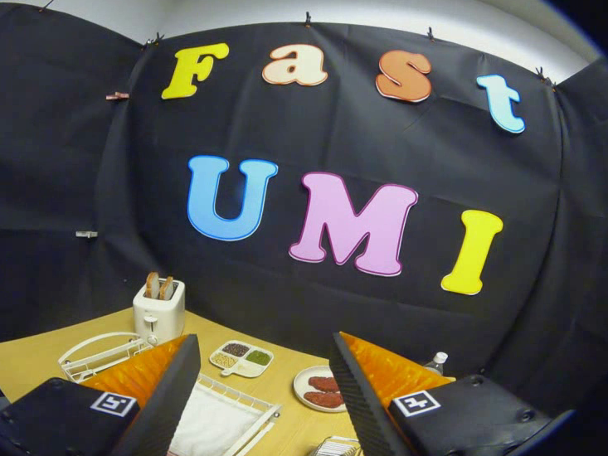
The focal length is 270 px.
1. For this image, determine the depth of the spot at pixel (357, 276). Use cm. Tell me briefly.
Somewhere near 80.6 cm.
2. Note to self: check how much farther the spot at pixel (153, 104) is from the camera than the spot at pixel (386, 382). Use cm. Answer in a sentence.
The spot at pixel (153, 104) is 81.9 cm farther back.
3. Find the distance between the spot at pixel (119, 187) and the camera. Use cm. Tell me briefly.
Around 94.3 cm.
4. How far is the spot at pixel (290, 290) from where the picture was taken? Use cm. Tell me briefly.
Depth: 84.2 cm.
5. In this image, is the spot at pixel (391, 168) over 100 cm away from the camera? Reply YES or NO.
NO.
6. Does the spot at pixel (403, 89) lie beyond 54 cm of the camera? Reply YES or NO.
YES.
